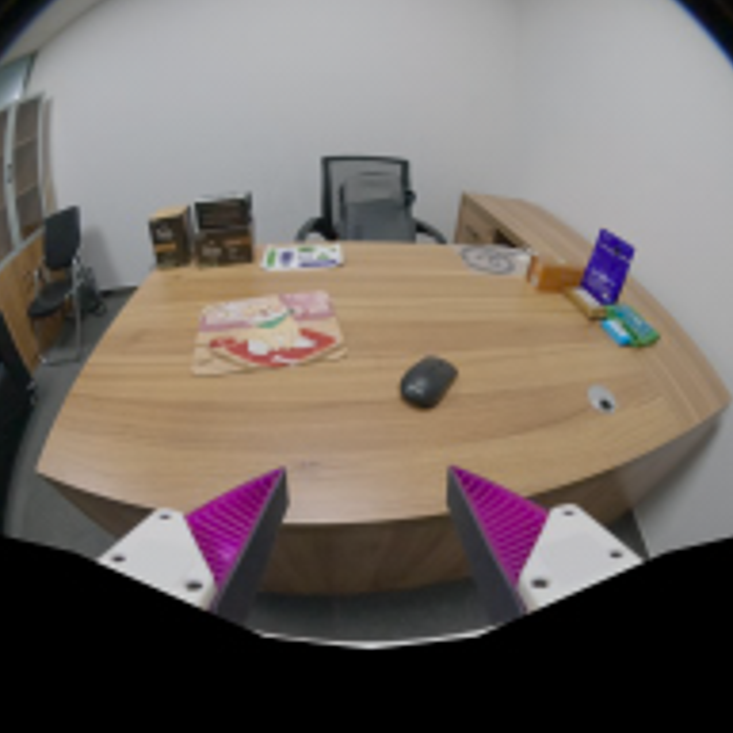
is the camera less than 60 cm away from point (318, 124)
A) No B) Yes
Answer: A) No
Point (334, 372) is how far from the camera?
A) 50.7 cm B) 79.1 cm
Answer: A) 50.7 cm
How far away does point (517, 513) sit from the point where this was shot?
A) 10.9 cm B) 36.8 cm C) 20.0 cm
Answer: A) 10.9 cm
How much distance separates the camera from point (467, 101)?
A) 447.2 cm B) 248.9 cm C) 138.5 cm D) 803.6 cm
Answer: C) 138.5 cm
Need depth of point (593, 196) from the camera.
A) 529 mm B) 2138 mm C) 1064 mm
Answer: C) 1064 mm
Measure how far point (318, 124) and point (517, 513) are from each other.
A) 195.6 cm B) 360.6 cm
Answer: A) 195.6 cm
